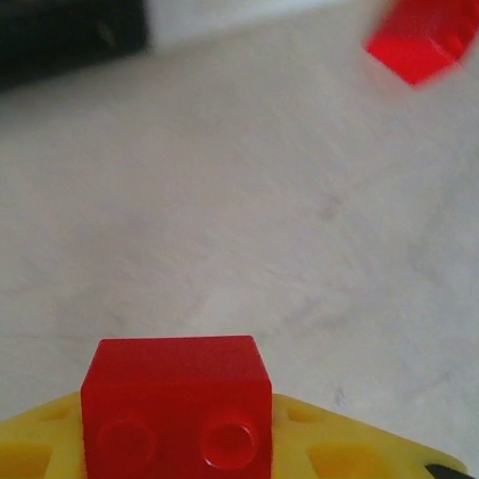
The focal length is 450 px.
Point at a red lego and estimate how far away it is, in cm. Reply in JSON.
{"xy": [176, 421], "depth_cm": 7.1}
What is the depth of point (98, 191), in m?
0.188
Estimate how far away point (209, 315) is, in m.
0.194
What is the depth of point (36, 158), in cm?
18.4
